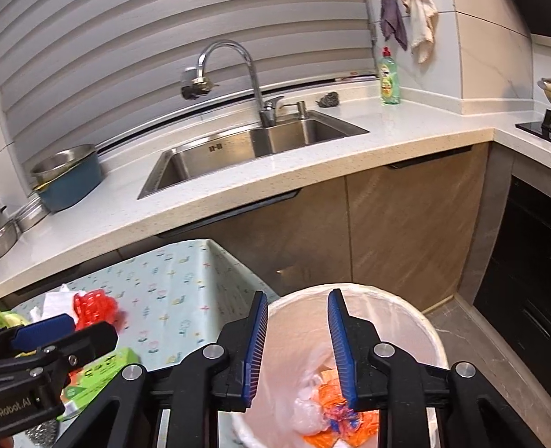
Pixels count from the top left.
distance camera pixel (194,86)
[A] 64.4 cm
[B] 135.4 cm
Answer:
[A] 64.4 cm
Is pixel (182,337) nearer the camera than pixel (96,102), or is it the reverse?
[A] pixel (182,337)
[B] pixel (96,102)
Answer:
[A] pixel (182,337)
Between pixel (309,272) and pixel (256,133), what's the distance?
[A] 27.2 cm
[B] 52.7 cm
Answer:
[B] 52.7 cm
